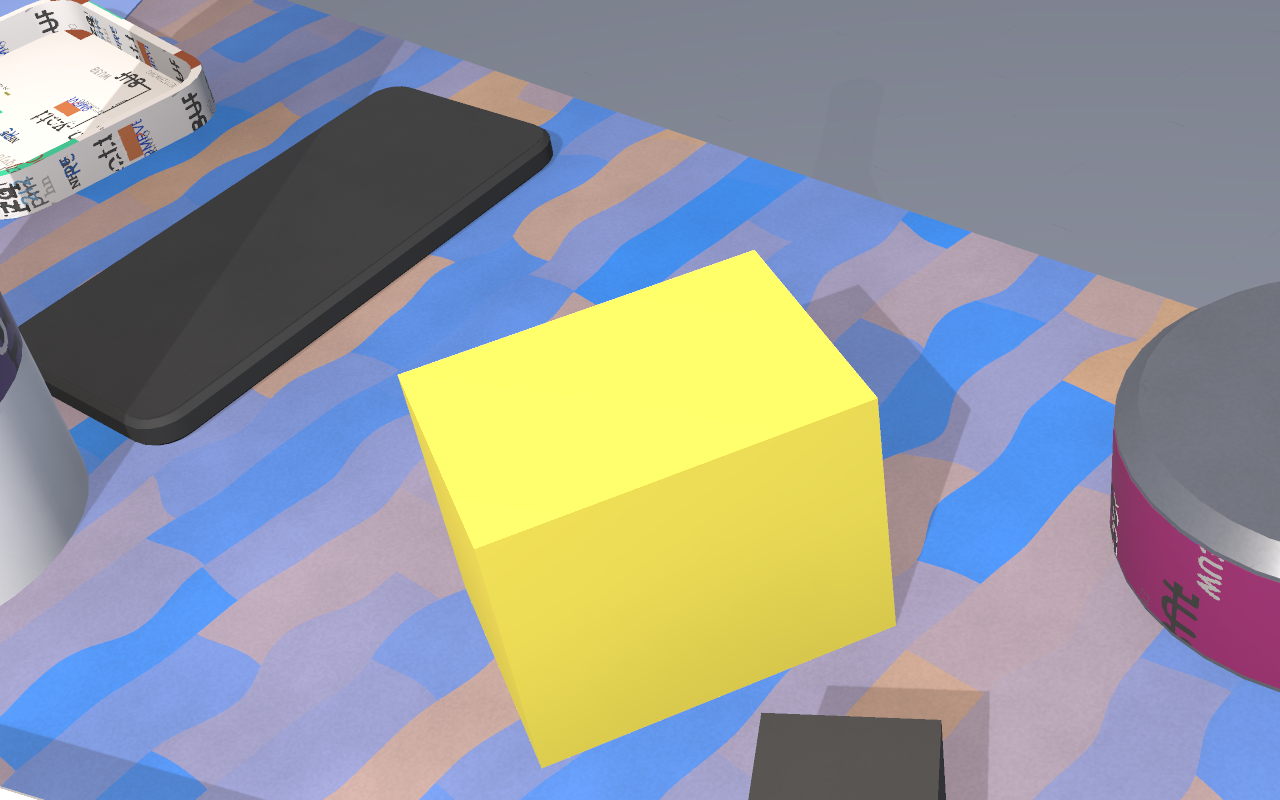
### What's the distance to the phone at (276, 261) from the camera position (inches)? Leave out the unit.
16.9

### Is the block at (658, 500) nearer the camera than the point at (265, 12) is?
yep

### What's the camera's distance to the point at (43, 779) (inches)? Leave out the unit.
12.4

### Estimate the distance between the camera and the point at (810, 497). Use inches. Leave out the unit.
11.2

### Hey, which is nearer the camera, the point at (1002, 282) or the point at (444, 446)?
point at (444, 446)

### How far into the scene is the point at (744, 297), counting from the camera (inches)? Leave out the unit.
11.9

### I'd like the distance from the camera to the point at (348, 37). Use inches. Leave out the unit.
21.4

